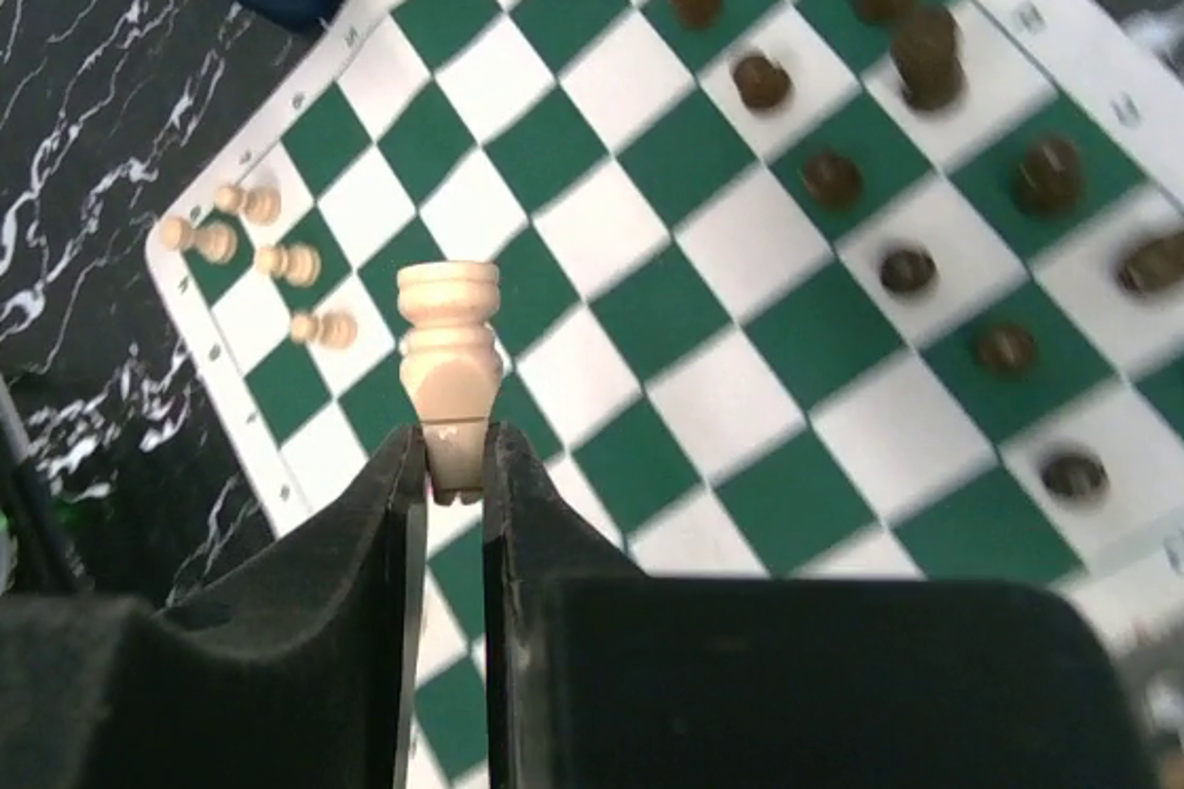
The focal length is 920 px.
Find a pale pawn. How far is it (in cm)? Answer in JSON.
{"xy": [447, 290], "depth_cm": 14.4}
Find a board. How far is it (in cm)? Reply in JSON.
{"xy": [766, 417], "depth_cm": 28.6}
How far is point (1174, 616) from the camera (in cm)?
23.2
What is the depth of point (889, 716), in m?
0.031
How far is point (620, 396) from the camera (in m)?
0.310
